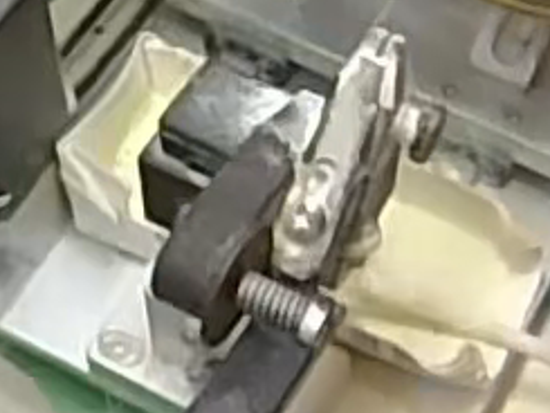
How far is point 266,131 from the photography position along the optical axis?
9.97 inches

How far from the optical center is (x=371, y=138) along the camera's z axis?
244mm

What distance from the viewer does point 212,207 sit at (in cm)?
23.8

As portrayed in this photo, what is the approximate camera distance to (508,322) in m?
0.350

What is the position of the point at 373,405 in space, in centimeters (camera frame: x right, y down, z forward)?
(2.6, 5.2, 33.9)

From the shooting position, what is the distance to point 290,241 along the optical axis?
0.812 ft

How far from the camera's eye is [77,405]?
0.362 m

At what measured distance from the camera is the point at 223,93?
0.869 feet

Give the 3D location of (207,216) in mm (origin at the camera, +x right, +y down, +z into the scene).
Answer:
(-12, 2, 236)

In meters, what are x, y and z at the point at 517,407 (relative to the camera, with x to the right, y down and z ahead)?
(0.068, 0.056, 0.365)

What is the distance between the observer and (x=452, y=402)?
1.112 feet

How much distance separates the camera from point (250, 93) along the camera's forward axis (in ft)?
0.870
